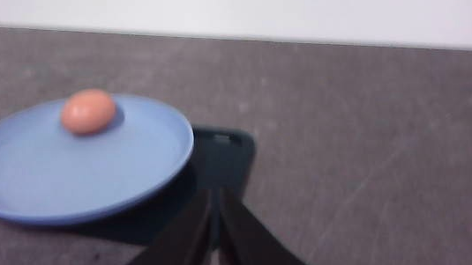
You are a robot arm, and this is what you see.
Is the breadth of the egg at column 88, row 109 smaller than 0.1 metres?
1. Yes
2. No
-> 1
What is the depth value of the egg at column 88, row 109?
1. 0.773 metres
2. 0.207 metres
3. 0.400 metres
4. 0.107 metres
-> 3
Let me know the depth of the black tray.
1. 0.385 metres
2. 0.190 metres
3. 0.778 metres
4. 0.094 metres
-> 1
